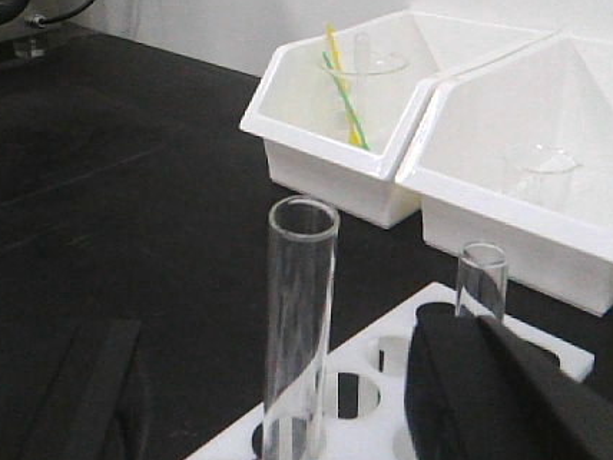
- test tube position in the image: column 298, row 346
